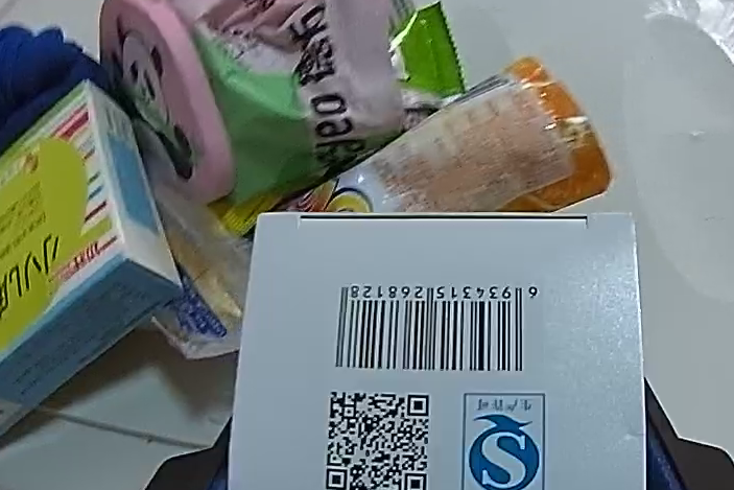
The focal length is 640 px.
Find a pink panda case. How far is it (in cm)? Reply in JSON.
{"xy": [165, 96], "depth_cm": 19.6}
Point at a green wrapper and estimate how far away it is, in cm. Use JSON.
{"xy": [285, 117], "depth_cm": 19.0}
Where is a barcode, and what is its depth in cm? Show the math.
Pixel: (432, 330)
Edge pixels: (338, 329), (522, 329)
Apparent size = 522 - 338 = 184 px
Actual size ≈ 2.8 cm
Distance from the camera = focal length · actual size / apparent size = 640 · 2.8 / 184 = 9.7 cm
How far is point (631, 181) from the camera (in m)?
0.266
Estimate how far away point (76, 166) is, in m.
0.182
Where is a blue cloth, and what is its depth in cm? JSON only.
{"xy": [8, 75], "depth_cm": 20.0}
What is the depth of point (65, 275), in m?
0.166
